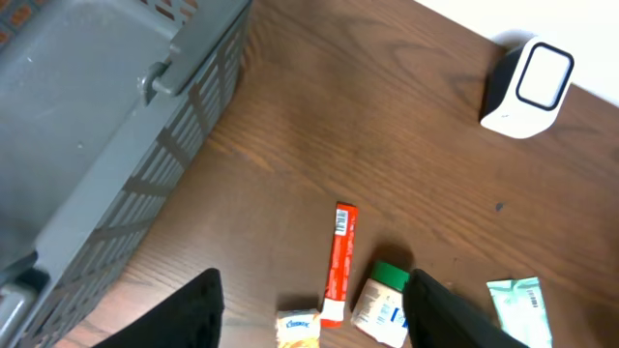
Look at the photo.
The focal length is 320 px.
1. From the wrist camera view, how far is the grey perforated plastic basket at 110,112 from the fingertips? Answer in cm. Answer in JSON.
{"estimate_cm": 41}
